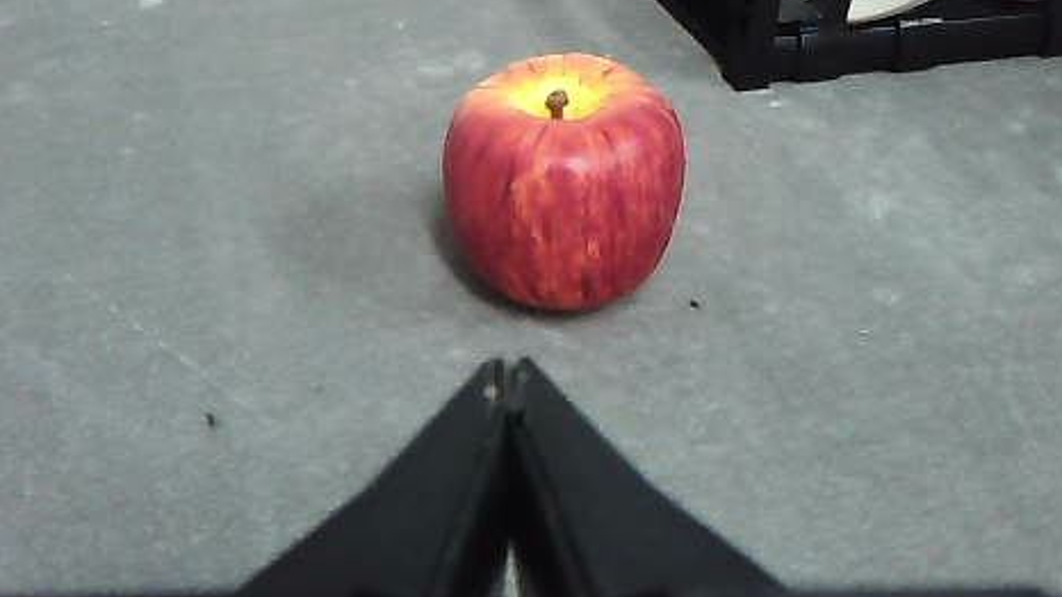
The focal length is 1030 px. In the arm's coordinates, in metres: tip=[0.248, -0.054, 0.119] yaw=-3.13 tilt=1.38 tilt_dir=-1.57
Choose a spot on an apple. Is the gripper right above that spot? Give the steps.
Apple: pixel (566, 178)
Spot straight below the gripper: below the image
Gap right in the image ≈ 0.020 m
Gap up in the image ≈ 0.139 m
Image right, in the arm's axes = (cos(yaw), sin(yaw)) = (cos(-3.13), sin(-3.13)) = (-1.000, -0.012)
Image up, in the arm's axes = (-sin(yaw), cos(yaw)) = (0.012, -1.000)
Move = gap right × image right + gap up × image up = 0.020 × (-1.000, -0.012) + 0.139 × (0.012, -1.000) = (-0.018, -0.139) m
Target = tip + move = (0.248, -0.054) + (-0.018, -0.139) = (0.230, -0.193) m
Length of the move = √((-0.018)² + (-0.139)²) = 0.140 m
Lined up (within 0.02 m)? 0.140 ≥ 0.02, so no
